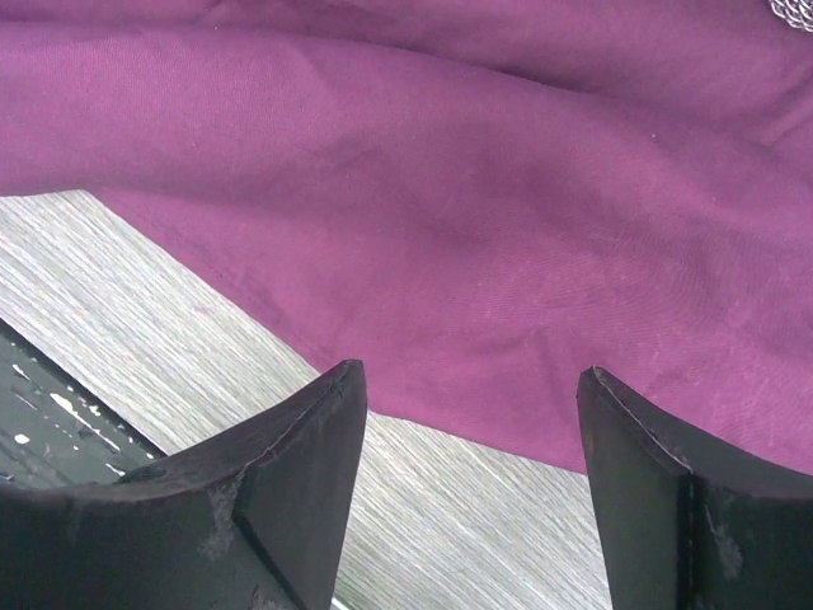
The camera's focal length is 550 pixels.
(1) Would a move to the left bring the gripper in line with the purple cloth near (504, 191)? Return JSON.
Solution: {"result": false}
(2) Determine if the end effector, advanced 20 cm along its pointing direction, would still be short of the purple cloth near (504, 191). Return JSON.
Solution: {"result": false}
